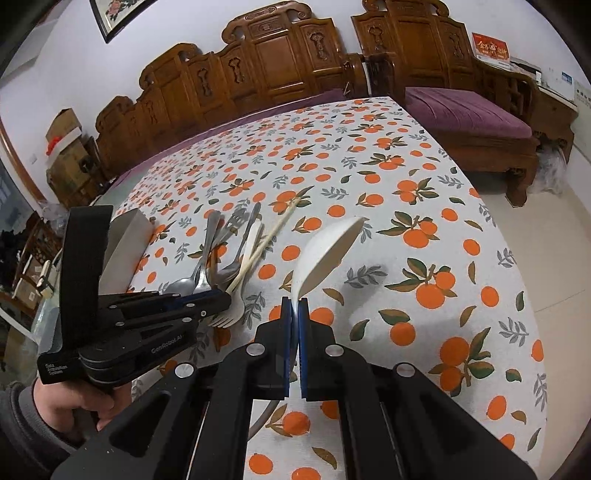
### Tell me if the spot at (145, 368) is beyond 4 centimetres from the camera.
Yes.

### What's farther from the viewpoint: the spot at (438, 174) or the spot at (439, 252)?
spot at (438, 174)

### How much distance separates the camera from the spot at (236, 362)? (in centimeters)
7.1

### How far does the spot at (369, 105) lie from the point of view of this shot? (in centimeters)
47.7

### Give the depth of the spot at (191, 353) relative to the camera. (in centimeters)
19.8

### Where along the depth axis is the spot at (293, 255), counting from the camera? (in centimeters)
24.1

### Say how far the spot at (439, 252) is from the spot at (369, 105). (in centimeters)
47.2

